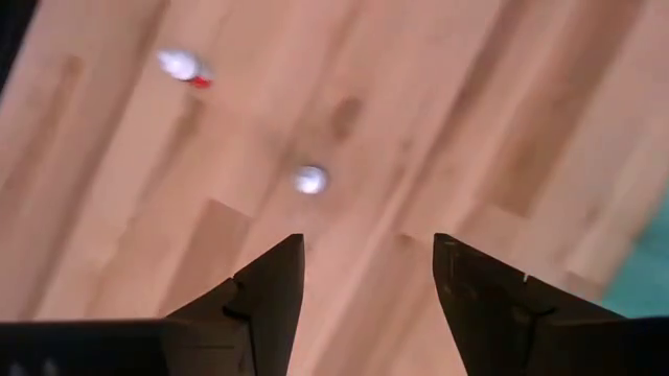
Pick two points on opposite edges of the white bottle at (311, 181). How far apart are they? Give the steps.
True size ≈ 1.9 cm
Edge pixels: (311, 165), (311, 193)
Apparent size = 193 - 165 = 28 px
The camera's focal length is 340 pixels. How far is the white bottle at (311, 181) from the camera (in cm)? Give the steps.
Depth = focal length × true size / apparent size = 340 × 1.9 / 28 = 23.1 cm
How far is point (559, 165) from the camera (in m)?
0.242
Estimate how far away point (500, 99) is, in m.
0.242
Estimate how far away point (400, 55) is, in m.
0.244
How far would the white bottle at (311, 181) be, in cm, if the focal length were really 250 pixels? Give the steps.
Depth = focal length × true size / apparent size = 250 × 1.9 / 28 = 17.0 cm
